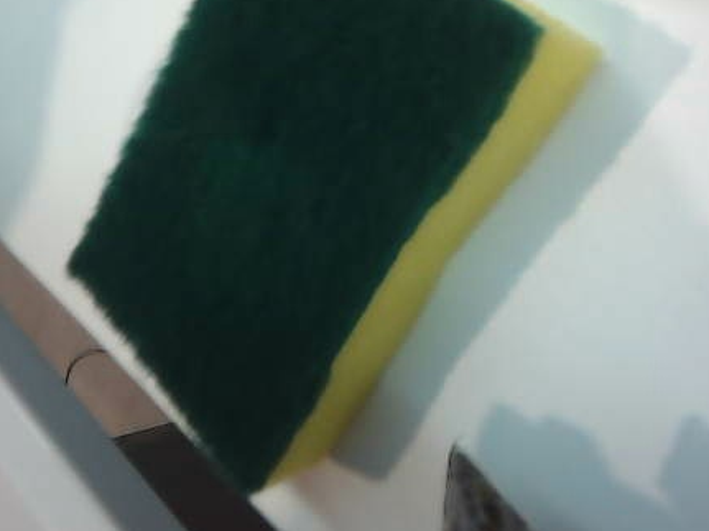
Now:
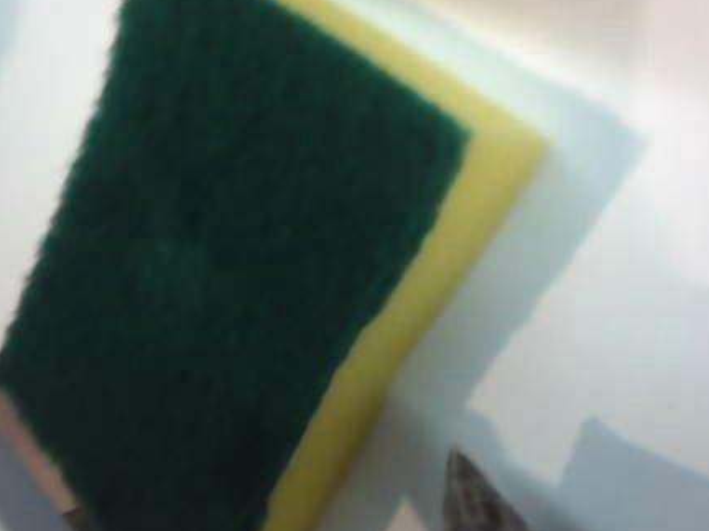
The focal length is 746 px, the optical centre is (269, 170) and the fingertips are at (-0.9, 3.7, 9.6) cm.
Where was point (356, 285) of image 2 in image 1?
[429, 165]
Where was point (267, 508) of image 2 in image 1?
[326, 380]
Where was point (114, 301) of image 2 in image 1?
[195, 192]
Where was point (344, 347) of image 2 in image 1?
[410, 227]
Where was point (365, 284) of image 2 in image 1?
[439, 164]
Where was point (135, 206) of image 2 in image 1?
[217, 108]
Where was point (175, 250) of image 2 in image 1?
[252, 147]
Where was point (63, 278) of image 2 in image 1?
[143, 177]
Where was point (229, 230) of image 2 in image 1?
[310, 127]
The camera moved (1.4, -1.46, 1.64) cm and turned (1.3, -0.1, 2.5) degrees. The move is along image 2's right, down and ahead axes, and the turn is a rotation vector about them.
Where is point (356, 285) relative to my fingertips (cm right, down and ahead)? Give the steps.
Match in image 1: (429, 165)
Lens distortion: small
Without the rotation = (429, 165) rotated by (-1.3, 0.1, -2.5) degrees = (430, 175)
Parallax in y = 175 - 285 = -110 px
Pixels from centre = 175 - 170 = 5 px
Depth = (focal length * move down - pixels from centre * move ahead) / parallax = (746 * (-1.46) - 5 * 1.64) / (-110) = (-1089.16 - 8.2) / (-110) = -1097.36 / (-110) = 10.0 cm
Right of the camera = (x - centre x) * depth / focal length = (356 - 269) * 10.0 / 746 = 1.2 cm
Down from the camera = (y - centre y) * depth / focal length = (285 - 170) * 10.0 / 746 = 1.5 cm
Offset = (right, down, depth) - fingertips = (1.2, 1.5, 10.0) - (-0.9, 3.7, 9.6) = (2.1, -2.2, 0.4) cm
Would closing now pinch that exact spot? no
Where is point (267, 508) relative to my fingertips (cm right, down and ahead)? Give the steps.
Match in image 1: (326, 380)
Lens distortion: small
Without the rotation = (326, 380) rotated by (-1.3, 0.1, -2.5) degrees = (337, 396)
Parallax in y = 396 - 508 = -112 px
Pixels from centre = 396 - 170 = 226 px
Depth = (focal length * move down - pixels from centre * move ahead) / parallax = (746 * (-1.46) - 226 * 1.64) / (-112) = (-1089.16 - 370.64) / (-112) = -1459.8 / (-112) = 13.0 cm
Right of the camera = (x - centre x) * depth / focal length = (267 - 269) * 13.0 / 746 = 0.0 cm
Down from the camera = (y - centre y) * depth / focal length = (508 - 170) * 13.0 / 746 = 5.9 cm
Offset = (right, down, depth) - fingertips = (0.0, 5.9, 13.0) - (-0.9, 3.7, 9.6) = (0.9, 2.2, 3.4) cm
Would closing now pinch that exact spot? no
